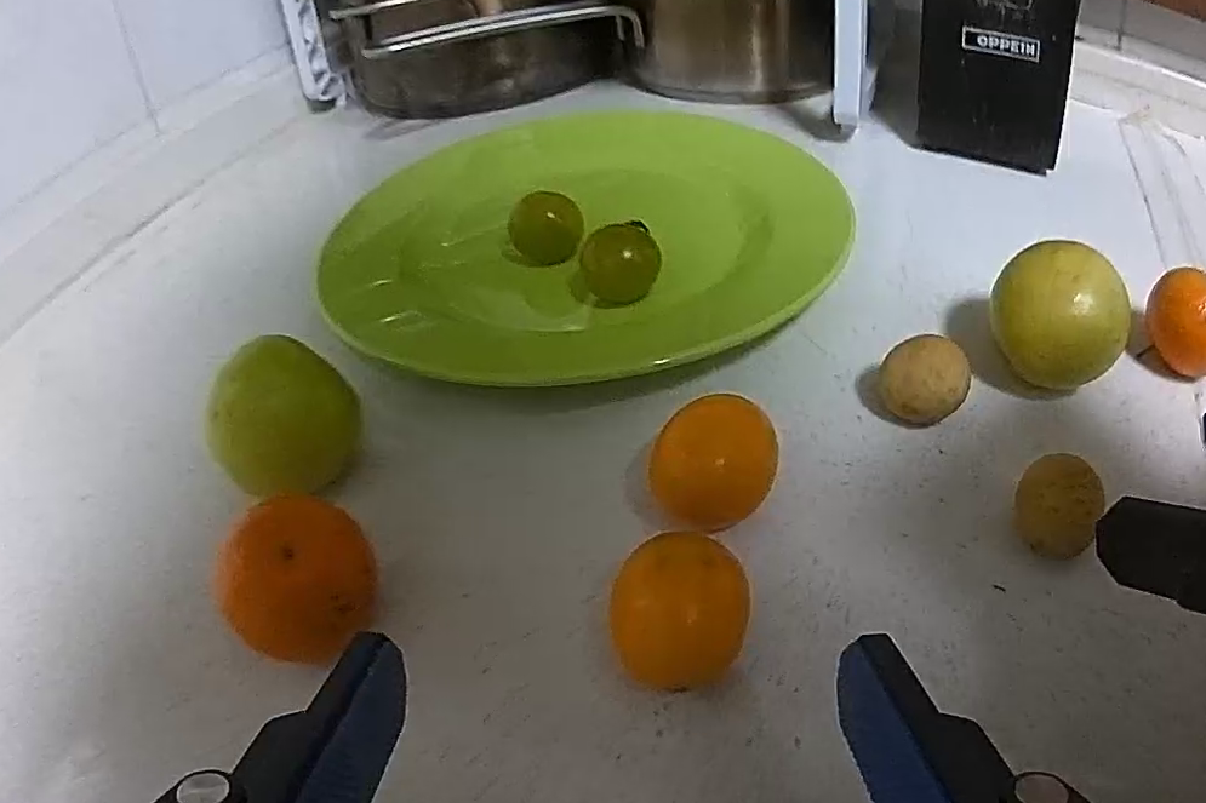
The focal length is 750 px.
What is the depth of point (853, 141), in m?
0.373
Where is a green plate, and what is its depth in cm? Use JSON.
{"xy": [739, 308], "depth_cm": 24.1}
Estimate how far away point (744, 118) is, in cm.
40.5
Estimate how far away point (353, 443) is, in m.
0.213
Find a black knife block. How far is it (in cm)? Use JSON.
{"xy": [1000, 5], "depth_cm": 29.3}
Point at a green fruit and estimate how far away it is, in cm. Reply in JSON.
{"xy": [281, 417], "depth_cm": 19.2}
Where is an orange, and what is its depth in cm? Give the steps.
Location: (679, 611)
Endpoints: (679, 531), (679, 690)
Size in pixels = 690 - 531 = 159 px
True size: about 3.4 cm
Depth = focal length * true size / size in pixels = 750 * 3.4 / 159 = 16.0 cm
